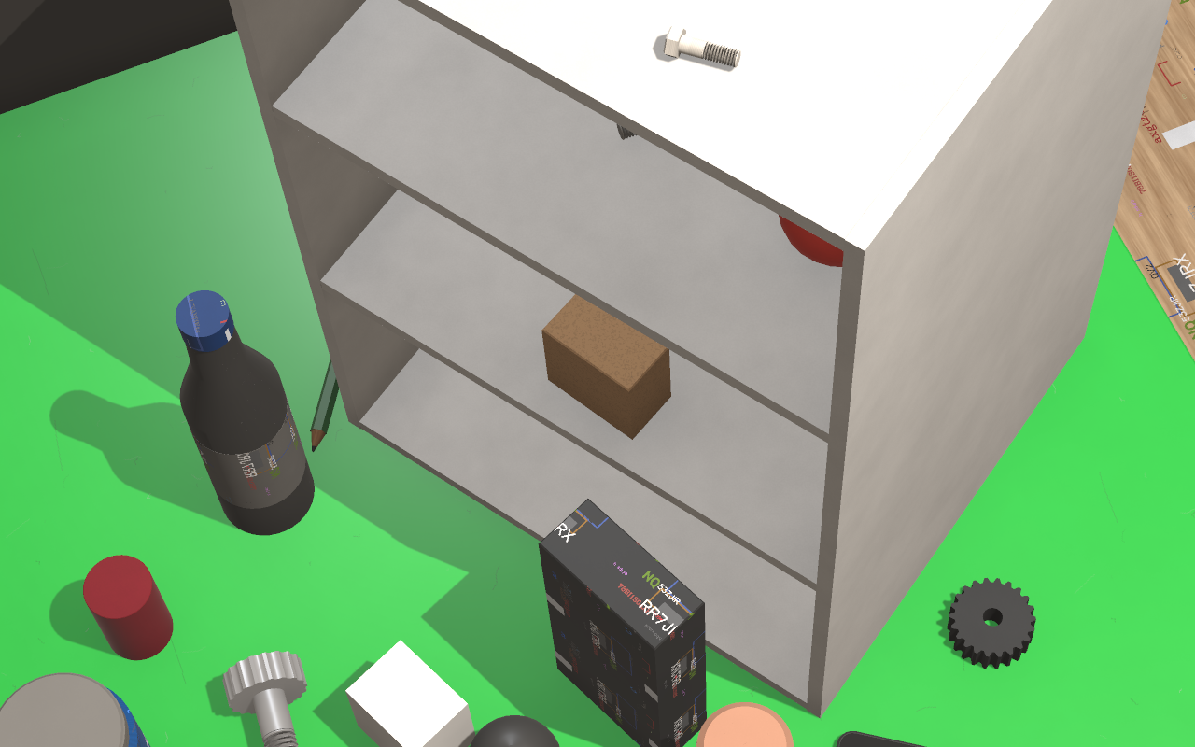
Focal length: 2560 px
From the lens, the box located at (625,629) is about 1.38 meters away.
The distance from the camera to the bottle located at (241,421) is 1.48 meters.
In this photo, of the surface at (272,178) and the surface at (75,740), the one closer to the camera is the surface at (75,740).
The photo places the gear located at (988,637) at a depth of 1.53 meters.
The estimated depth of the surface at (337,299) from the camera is 1.51 meters.
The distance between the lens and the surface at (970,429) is 1.47 meters.
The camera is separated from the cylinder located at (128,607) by 1.52 meters.
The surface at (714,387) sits 1.43 meters from the camera.
